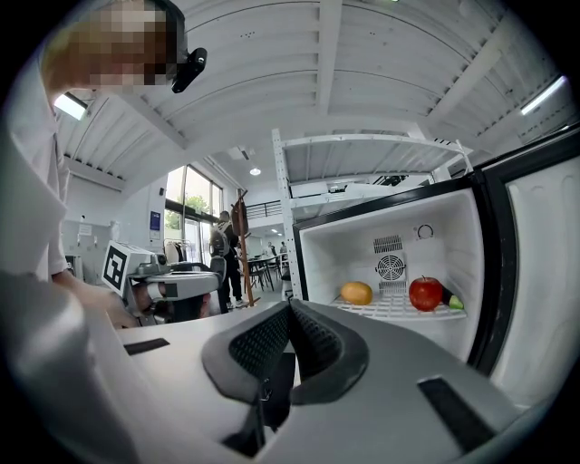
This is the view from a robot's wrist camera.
Input: How far do you reckon the spot at pixel <259, 202> is from the spot at pixel <317, 279>, in m? Leave out the unit.
Output: 6.42
Input: distance camera the spot at pixel <207, 277>
[m] Leave out the unit.
Output: 0.16
Input: Can you tell how far the spot at pixel <212, 197> is from the camera, in m? Leave out the unit.
Output: 5.21
Input: Depth estimate for the spot at pixel <256, 293>, please. [m] Leave out the unit.
Output: 3.03
Input: Verify: the spot at pixel <317, 279> has smaller depth from the camera than the spot at pixel <259, 202>. Write 1 for yes and 0 for no.
Output: 1
Input: Say the depth of the spot at pixel <270, 126>. [m] Leave out the unit.
Output: 1.43
Input: Kindly provide the distance between the spot at pixel <256, 293> and the spot at pixel <270, 126>. [m] Leave out the unit.
Output: 3.22
Input: How far away does the spot at pixel <336, 301> sit from the point where this was shot, in m? Leave out the unit.
Output: 0.40
